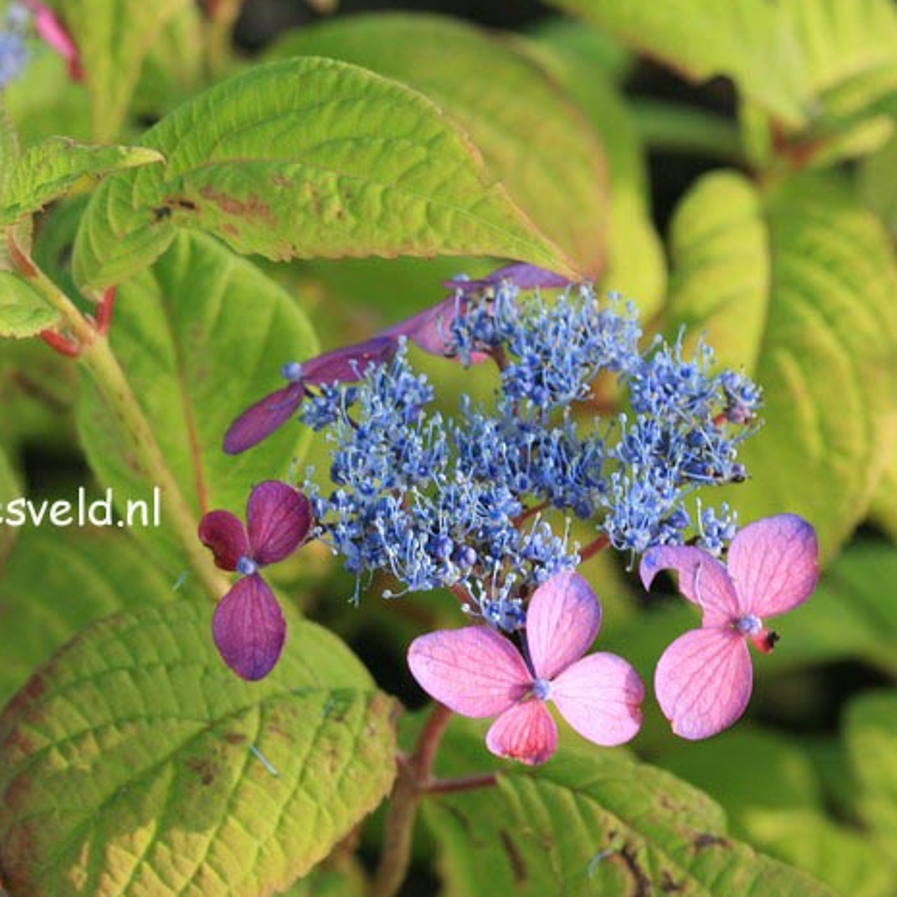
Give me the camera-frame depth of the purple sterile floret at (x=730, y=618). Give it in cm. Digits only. 33.1
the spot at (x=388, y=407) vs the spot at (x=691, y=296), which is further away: spot at (x=691, y=296)
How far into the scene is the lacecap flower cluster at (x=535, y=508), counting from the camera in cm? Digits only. 34.6
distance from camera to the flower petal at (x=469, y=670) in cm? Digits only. 32.7
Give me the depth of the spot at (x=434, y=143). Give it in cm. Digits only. 33.2
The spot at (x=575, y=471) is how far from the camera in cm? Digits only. 34.0
